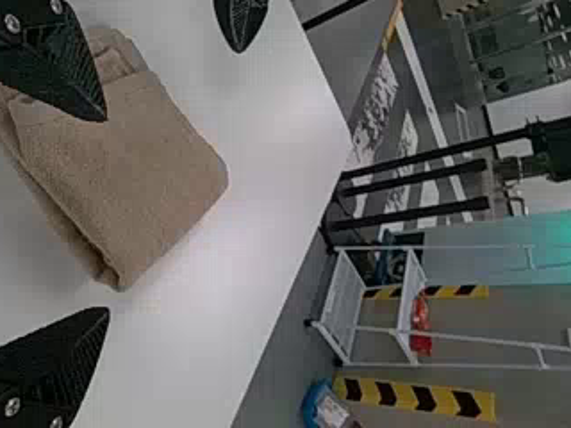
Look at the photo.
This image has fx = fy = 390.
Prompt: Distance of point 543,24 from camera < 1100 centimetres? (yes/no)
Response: Yes.

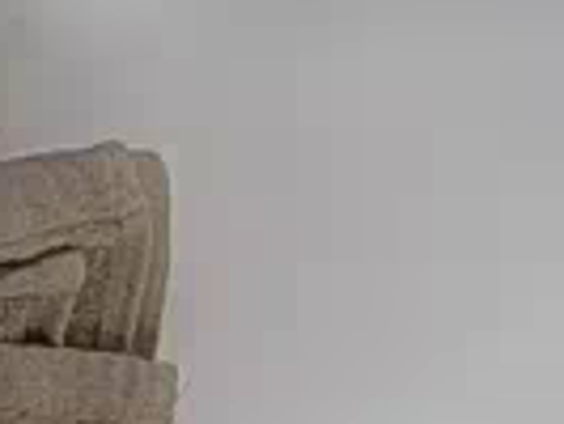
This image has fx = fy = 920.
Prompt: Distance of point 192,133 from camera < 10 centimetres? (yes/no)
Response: No.

